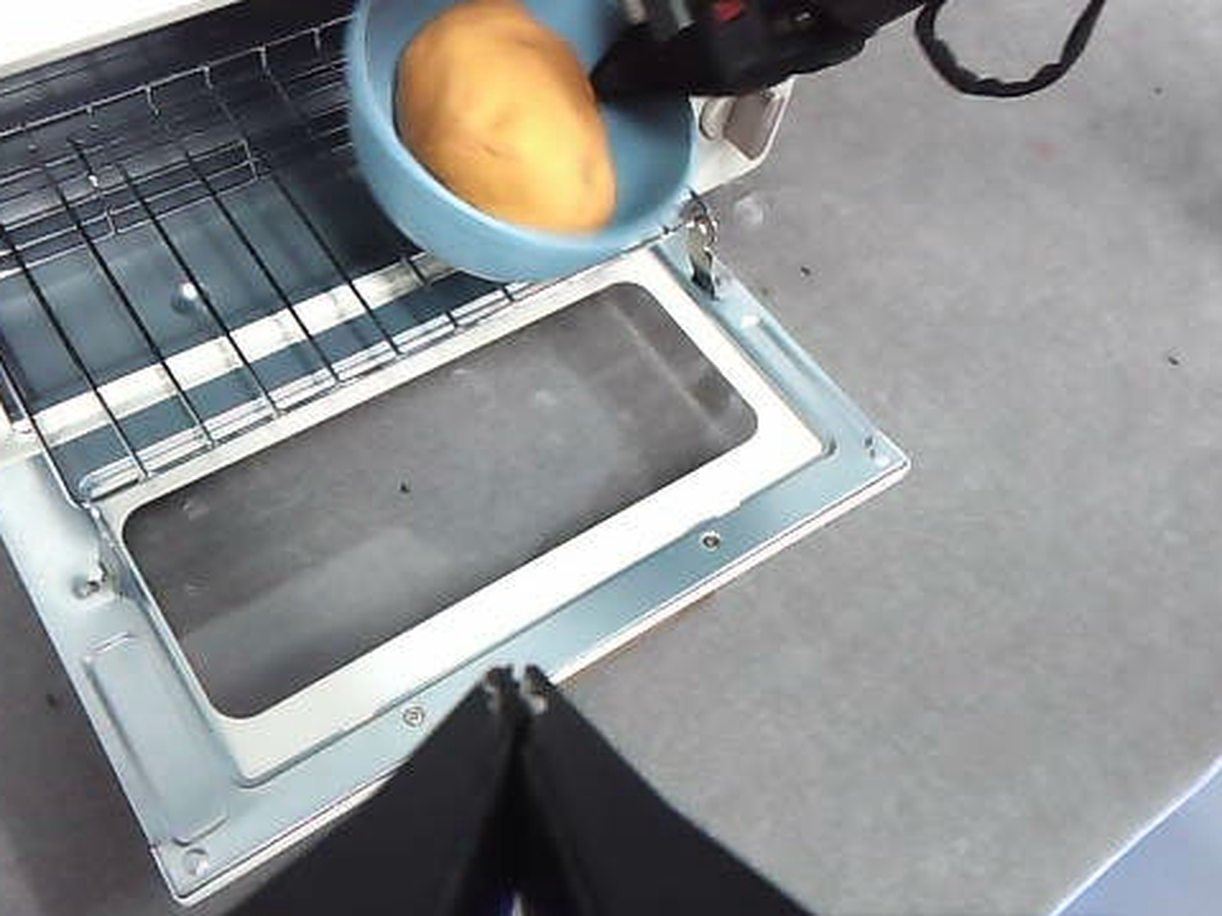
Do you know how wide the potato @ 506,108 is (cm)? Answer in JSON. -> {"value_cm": 9.2}
